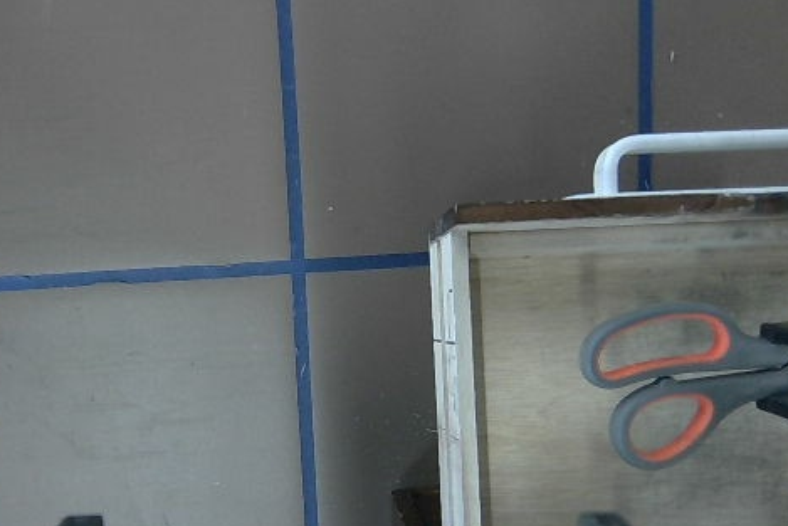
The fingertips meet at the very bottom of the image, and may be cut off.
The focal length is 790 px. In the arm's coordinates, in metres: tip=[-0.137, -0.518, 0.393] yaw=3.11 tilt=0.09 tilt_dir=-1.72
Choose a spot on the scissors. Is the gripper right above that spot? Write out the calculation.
Scissors: pixel (768, 367)
Spot straight below the gripper: (307, 324)
Error right in the image ≈ 0.221 m
Error up in the image ≈ -0.008 m
Image right, in the arm's axes = (cos(yaw), sin(yaw)) = (cos(3.11), sin(3.11)) = (-1.000, 0.032)
Image up, in the arm's axes = (-sin(yaw), cos(yaw)) = (-0.032, -1.000)
Move = error right · image right + error up · image up = 0.221 · (-1.000, 0.032) + (-0.008) · (-0.032, -1.000) = (-0.221, 0.015) m
Goal = tip + move = (-0.137, -0.518) + (-0.221, 0.015) = (-0.358, -0.503) m
Length of the move = √((-0.221)² + 0.015²) = 0.222 m
Lined up (within 0.02 m)? 0.222 ≥ 0.02, so no
